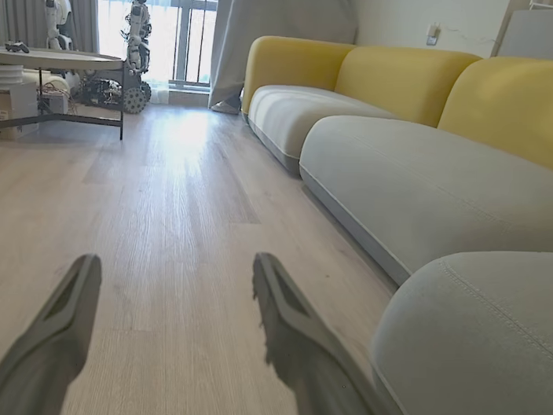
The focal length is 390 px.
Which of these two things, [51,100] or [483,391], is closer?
[483,391]

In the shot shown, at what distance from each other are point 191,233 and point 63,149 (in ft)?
3.731

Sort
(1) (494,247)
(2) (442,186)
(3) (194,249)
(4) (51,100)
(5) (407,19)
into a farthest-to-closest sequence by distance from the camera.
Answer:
(5) (407,19)
(4) (51,100)
(3) (194,249)
(2) (442,186)
(1) (494,247)

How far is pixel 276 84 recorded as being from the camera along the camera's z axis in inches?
118.64

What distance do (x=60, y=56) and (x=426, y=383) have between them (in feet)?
7.151

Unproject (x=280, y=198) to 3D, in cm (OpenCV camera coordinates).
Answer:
(0.9, -3.8, 171.9)

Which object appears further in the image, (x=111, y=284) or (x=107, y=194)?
(x=107, y=194)

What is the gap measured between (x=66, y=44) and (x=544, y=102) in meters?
3.072

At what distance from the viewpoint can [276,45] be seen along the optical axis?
2952 mm

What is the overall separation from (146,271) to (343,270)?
0.594 m

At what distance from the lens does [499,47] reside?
6.975 ft

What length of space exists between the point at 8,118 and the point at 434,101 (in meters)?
2.174

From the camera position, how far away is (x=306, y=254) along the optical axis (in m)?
1.288

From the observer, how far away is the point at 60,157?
1.770 meters

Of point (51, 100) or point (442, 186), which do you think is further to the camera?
point (51, 100)

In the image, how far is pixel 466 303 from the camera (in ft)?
1.873

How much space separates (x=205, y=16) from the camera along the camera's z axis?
3695 mm

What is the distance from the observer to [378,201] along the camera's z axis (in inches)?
48.74

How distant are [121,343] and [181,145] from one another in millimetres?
1707

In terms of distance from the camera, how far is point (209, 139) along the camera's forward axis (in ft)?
8.352

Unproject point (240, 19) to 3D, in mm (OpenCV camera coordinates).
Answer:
(-312, -1634, 3394)

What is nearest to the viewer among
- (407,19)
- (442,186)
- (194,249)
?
(442,186)

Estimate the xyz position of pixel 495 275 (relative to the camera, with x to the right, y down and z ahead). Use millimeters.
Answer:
(294, 94, 597)
